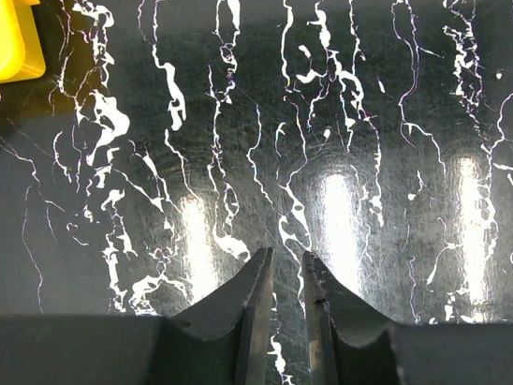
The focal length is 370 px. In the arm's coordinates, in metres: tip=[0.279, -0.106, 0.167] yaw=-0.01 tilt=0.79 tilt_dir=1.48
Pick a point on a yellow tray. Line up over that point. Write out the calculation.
Yellow tray: at (11, 39)
Going straight down, the gripper lands at: (274, 219)
Error right in the picture: about -0.167 m
Error up in the picture: about 0.116 m
Picture right, in the arm's axes = (cos(yaw), sin(yaw)) = (cos(-0.01), sin(-0.01)) = (1.000, -0.010)
Picture up, in the arm's axes = (-sin(yaw), cos(yaw)) = (0.010, 1.000)
Move = error right * picture right + error up * picture up = -0.167 * (1.000, -0.010) + 0.116 * (0.010, 1.000) = (-0.166, 0.118) m
Target = tip + move = (0.279, -0.106) + (-0.166, 0.118) = (0.113, 0.012) m
Length of the move = sqrt((-0.166)^2 + 0.118^2) = 0.204 m
Lined up before the move (within 0.02 m)? 0.204 >= 0.02, so no
